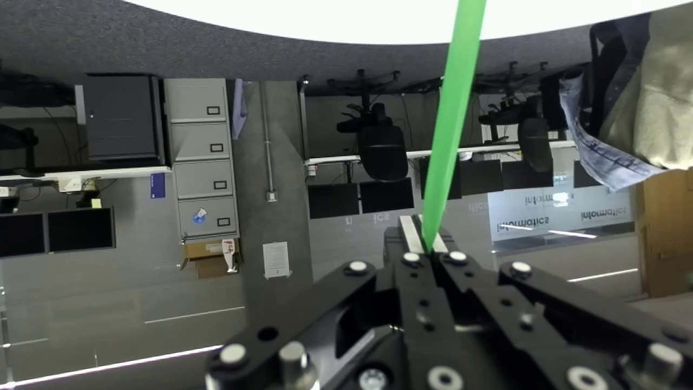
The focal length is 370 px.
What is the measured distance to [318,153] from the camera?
3776 mm

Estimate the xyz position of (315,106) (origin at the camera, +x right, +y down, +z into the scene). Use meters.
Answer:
(-0.259, -0.888, 3.762)

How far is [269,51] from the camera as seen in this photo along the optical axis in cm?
257.4

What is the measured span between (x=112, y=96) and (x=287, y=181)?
148.8 centimetres

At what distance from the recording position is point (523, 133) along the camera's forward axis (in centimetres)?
340.0

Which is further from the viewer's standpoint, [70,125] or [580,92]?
[70,125]

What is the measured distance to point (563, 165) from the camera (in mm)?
4776

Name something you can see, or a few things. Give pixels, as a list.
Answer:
- straw (455, 103)

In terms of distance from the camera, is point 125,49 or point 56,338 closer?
point 125,49

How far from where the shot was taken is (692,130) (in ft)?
3.642

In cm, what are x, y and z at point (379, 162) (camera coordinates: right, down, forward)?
(32.8, -26.7, 312.6)

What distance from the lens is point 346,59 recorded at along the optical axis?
285.9cm

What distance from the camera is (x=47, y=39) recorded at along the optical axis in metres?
2.079

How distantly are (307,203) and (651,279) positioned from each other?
472.0cm

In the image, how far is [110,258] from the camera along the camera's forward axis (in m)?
3.457

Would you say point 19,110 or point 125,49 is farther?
point 19,110

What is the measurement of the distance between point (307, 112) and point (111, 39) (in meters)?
1.874

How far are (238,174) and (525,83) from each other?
3.035 metres
